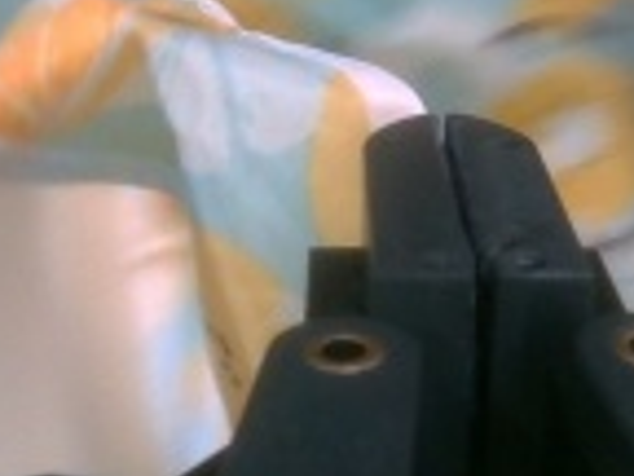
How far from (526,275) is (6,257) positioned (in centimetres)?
20.4

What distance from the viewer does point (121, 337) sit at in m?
0.245

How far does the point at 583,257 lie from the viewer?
0.082 meters

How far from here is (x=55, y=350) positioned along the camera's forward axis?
0.800ft

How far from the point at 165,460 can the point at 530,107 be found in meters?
0.128

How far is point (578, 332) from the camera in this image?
0.074 meters

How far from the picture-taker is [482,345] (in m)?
0.082

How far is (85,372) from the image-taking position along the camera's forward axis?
9.46 inches

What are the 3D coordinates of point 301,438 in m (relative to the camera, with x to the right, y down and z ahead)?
(-0.001, 0.013, 0.064)

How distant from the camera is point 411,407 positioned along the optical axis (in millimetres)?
66

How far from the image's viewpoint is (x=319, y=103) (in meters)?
0.124

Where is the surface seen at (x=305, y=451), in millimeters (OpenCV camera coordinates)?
(-1, 13, 63)

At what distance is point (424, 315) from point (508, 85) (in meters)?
0.189

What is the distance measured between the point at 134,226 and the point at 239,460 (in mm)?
203

